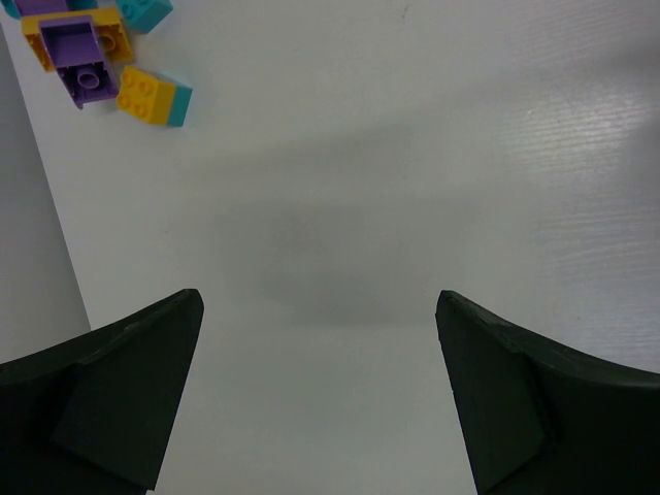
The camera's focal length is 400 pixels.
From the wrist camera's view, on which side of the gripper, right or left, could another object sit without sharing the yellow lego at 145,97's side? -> right
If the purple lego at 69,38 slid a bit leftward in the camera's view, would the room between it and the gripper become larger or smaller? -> larger
